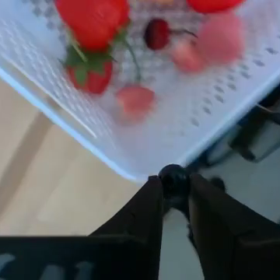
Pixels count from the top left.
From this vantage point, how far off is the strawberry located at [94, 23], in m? 0.158 meters.
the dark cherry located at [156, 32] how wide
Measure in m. 0.018 meters.
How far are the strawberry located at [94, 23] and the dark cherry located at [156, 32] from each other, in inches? 1.9 inches.
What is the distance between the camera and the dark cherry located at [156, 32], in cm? 18.5 centimeters.
